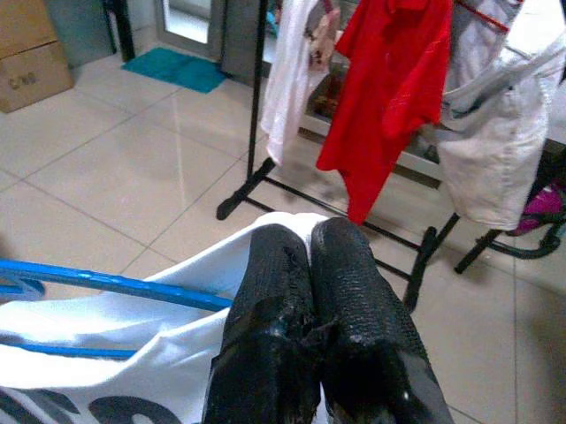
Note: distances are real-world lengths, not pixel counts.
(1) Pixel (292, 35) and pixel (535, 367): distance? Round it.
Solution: About 103 centimetres
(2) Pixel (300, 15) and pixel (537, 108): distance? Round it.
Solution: About 51 centimetres
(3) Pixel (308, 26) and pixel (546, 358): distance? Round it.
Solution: About 102 centimetres
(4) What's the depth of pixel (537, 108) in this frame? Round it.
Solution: About 61 centimetres
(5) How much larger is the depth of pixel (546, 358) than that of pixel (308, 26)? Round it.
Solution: About 19 centimetres
